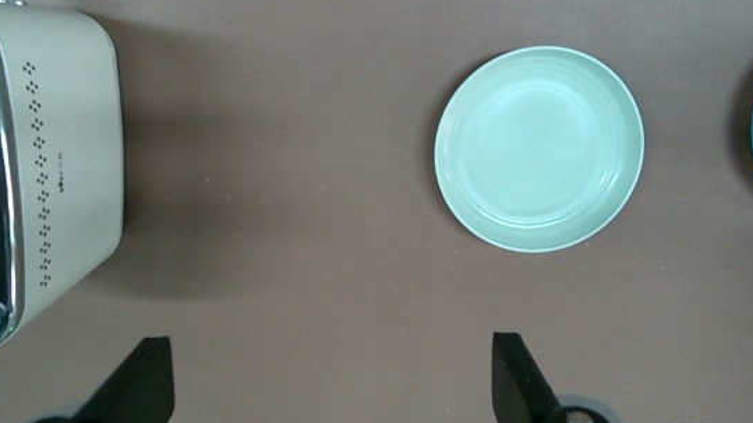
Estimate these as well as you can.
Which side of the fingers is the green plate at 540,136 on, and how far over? Right by 175 mm.
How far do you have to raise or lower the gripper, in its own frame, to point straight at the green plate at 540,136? Up by 37 mm.
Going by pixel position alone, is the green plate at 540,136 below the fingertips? No.
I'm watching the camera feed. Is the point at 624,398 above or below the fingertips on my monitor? Below.
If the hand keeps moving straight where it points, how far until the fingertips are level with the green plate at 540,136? 363 mm.
